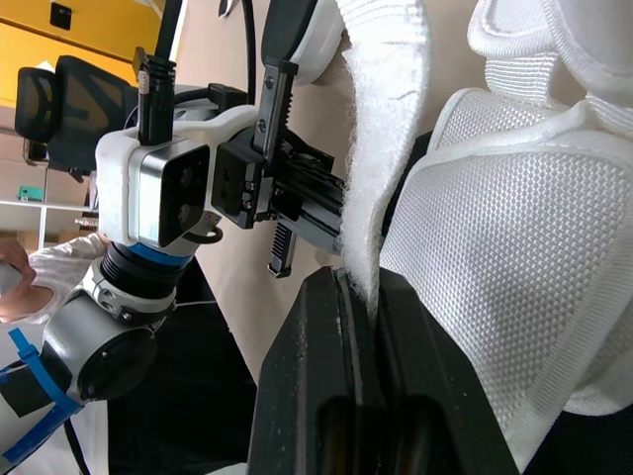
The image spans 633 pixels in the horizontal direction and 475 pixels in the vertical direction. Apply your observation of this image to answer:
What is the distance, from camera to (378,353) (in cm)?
6.5

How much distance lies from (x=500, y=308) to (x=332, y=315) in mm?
61

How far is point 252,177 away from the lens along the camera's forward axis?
0.603 feet

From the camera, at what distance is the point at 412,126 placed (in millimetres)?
65

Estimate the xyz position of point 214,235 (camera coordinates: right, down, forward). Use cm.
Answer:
(-7.6, -0.4, 27.9)

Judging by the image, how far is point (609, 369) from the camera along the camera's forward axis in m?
0.10

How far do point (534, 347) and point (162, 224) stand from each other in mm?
139

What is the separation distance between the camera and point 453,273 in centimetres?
12.3

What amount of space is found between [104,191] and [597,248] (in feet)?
0.55

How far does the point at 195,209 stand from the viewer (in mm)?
186

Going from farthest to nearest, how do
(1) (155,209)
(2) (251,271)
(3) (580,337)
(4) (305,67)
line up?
1. (2) (251,271)
2. (4) (305,67)
3. (1) (155,209)
4. (3) (580,337)

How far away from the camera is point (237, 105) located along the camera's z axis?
233mm

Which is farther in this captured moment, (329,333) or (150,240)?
(150,240)

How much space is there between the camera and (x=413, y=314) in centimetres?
6.9

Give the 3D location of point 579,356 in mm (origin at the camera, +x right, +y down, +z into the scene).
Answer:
(62, 28, 93)

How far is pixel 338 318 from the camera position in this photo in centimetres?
6.7

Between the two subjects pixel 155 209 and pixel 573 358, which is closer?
pixel 573 358

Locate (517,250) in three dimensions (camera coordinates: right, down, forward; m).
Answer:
(0.053, 0.003, 0.105)

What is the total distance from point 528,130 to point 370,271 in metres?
0.07

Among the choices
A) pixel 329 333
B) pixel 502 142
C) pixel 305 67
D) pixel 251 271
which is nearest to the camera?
pixel 329 333

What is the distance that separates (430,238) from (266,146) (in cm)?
9.3

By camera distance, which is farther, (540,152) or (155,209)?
(155,209)

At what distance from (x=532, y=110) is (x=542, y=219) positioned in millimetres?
41
